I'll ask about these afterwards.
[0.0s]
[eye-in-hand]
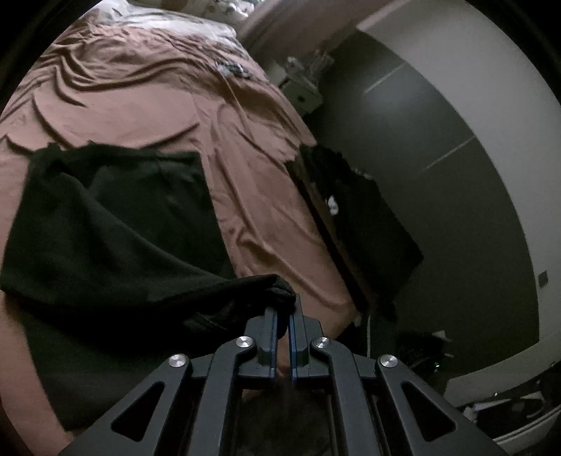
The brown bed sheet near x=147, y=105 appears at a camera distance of 280 millimeters.
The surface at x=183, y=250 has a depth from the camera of 217 millimeters.
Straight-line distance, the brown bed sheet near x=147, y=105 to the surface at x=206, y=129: 133 millimeters.
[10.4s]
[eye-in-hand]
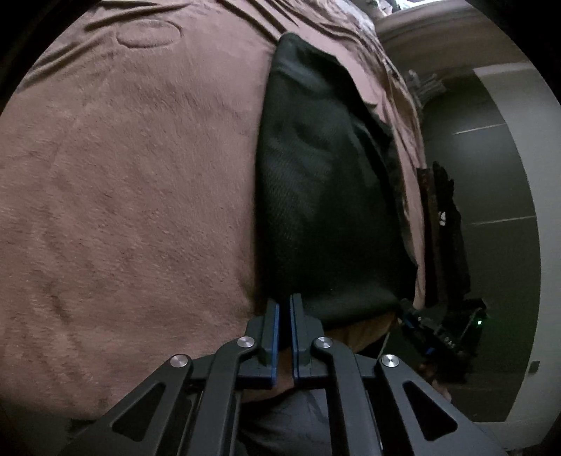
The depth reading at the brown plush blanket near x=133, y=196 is 84 millimeters.
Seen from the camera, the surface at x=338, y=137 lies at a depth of 195 millimeters.
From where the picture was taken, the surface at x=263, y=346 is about 73 millimeters away.
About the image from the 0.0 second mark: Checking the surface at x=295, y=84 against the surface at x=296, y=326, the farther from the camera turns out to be the surface at x=295, y=84.
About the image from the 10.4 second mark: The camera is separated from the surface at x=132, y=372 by 70 millimeters.
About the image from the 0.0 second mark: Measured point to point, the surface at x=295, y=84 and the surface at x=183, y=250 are 1390 millimeters apart.
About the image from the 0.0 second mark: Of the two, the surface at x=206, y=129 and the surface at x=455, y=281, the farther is the surface at x=455, y=281.
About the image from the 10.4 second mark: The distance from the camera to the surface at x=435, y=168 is 419 millimeters.
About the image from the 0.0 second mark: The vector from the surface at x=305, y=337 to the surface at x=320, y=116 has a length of 1672 millimeters.
